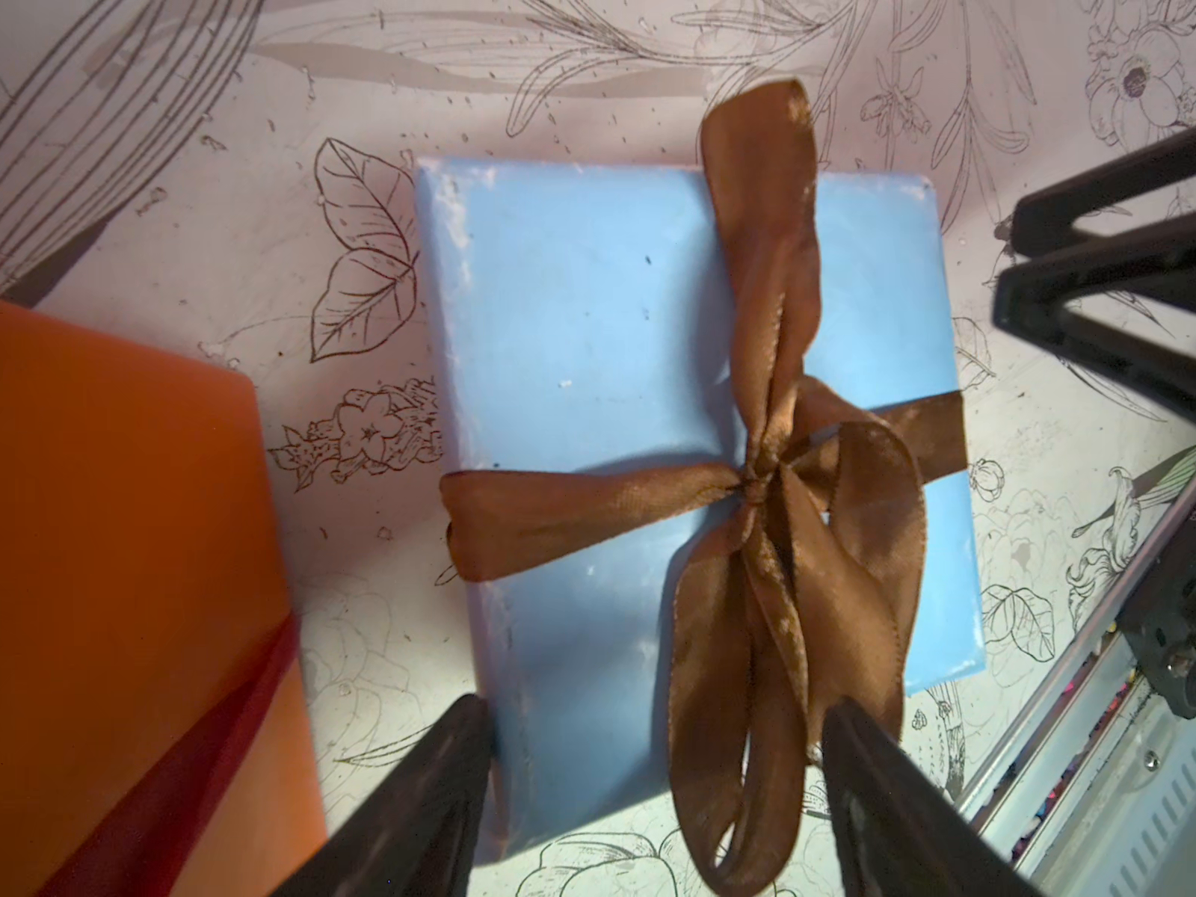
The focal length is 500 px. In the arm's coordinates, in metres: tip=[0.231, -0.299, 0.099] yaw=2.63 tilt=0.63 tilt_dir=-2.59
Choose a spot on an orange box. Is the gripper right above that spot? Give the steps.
Orange box: at (108, 505)
Spot straight below the gripper: (645, 700)
Error right in the picture ≈ -0.093 m
Error up in the picture ≈ 0.039 m
Picture right, in the arm's axes = (cos(yaw), sin(yaw)) = (cos(2.63), sin(2.63)) = (-0.872, 0.490)
Picture up, in the arm's axes = (-sin(yaw), cos(yaw)) = (-0.490, -0.872)
Move = error right × picture right + error up × picture up = -0.093 × (-0.872, 0.490) + 0.039 × (-0.490, -0.872) = (0.062, -0.080) m
Goal = tip + move = (0.231, -0.299) + (0.062, -0.080) = (0.293, -0.379) m
Length of the move = √(0.062² + (-0.080)²) = 0.101 m
Lined up (within 0.02 m)? 0.101 ≥ 0.02, so no
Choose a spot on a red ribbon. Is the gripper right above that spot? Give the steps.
Red ribbon: at (223, 744)
Spot straight below the gripper: (645, 700)
Error right in the picture ≈ -0.081 m
Error up in the picture ≈ -0.007 m
Picture right, in the arm's axes = (cos(yaw), sin(yaw)) = (cos(2.63), sin(2.63)) = (-0.872, 0.490)
Picture up, in the arm's axes = (-sin(yaw), cos(yaw)) = (-0.490, -0.872)
Move = error right × picture right + error up × picture up = -0.081 × (-0.872, 0.490) + (-0.007) × (-0.490, -0.872) = (0.074, -0.034) m
Goal = tip + move = (0.231, -0.299) + (0.074, -0.034) = (0.305, -0.333) m
Length of the move = √(0.074² + (-0.034)²) = 0.081 m
Lined up (within 0.02 m)? 0.081 ≥ 0.02, so no
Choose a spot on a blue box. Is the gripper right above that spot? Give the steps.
Blue box: at (587, 309)
Spot straight below the gripper: (645, 700)
Error right in the picture ≈ -0.013 m
Error up in the picture ≈ 0.076 m
Picture right, in the arm's axes = (cos(yaw), sin(yaw)) = (cos(2.63), sin(2.63)) = (-0.872, 0.490)
Picture up, in the arm's axes = (-sin(yaw), cos(yaw)) = (-0.490, -0.872)
Move = error right × picture right + error up × picture up = -0.013 × (-0.872, 0.490) + 0.076 × (-0.490, -0.872) = (-0.026, -0.073) m
Goal = tip + move = (0.231, -0.299) + (-0.026, -0.073) = (0.205, -0.372) m
Length of the move = √((-0.026)² + (-0.073)²) = 0.077 m
Lined up (within 0.02 m)? 0.077 ≥ 0.02, so no
